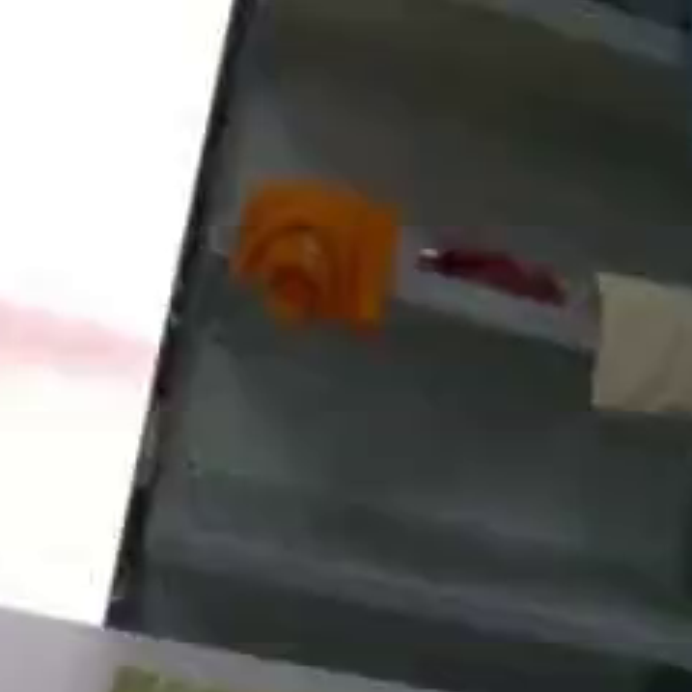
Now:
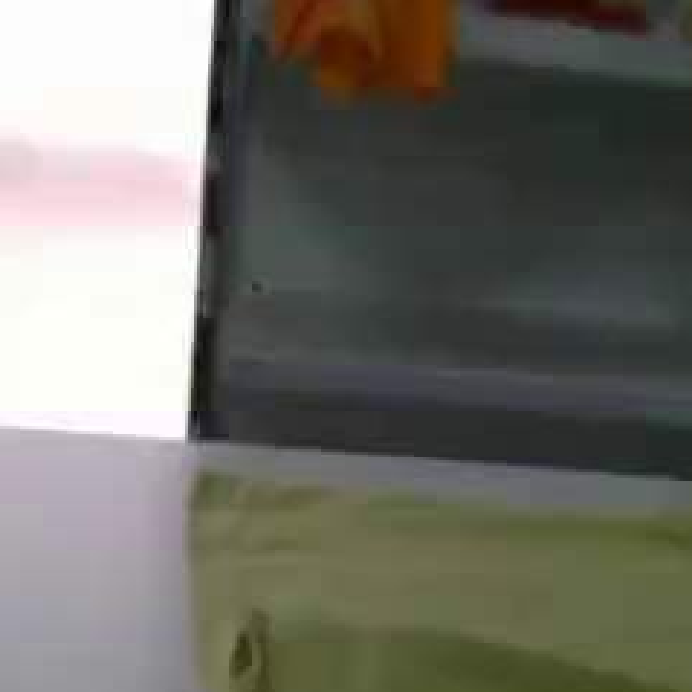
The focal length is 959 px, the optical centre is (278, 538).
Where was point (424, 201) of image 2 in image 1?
[355, 409]
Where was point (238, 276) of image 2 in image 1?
[176, 453]
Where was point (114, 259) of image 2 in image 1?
[61, 419]
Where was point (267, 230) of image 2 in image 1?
[209, 415]
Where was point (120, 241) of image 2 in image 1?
[69, 404]
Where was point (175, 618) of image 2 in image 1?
out of view
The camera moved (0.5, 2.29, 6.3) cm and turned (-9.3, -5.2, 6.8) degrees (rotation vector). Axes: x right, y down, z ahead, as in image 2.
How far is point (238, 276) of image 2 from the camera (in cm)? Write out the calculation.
In image 1: (176, 453)
Lens distortion: small
With the camera's turn undone = (176, 453) rotated by (9.3, 5.2, -6.8) degrees = (243, 302)
Parallax in y = 302 - 276 = 26 px
Pixels from centre = 302 - 538 = -236 px
Depth = (focal length * move down - pixels from centre * move ahead) / parallax = (959 * 2.29 - (-236) * 6.3) / 26 = (2196.11 - (-1486.8)) / 26 = 3682.91 / 26 = 141.7 cm
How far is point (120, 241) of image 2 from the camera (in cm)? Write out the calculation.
In image 1: (69, 404)
Lens distortion: small
With the camera's turn undone = (69, 404) rotated by (9.3, 5.2, -6.8) degrees = (129, 266)
Parallax in y = 266 - 241 = 25 px
Pixels from centre = 266 - 538 = -272 px
Depth = (focal length * move down - pixels from centre * move ahead) / parallax = (959 * 2.29 - (-272) * 6.3) / 25 = (2196.11 - (-1713.6)) / 25 = 3909.71 / 25 = 156.4 cm
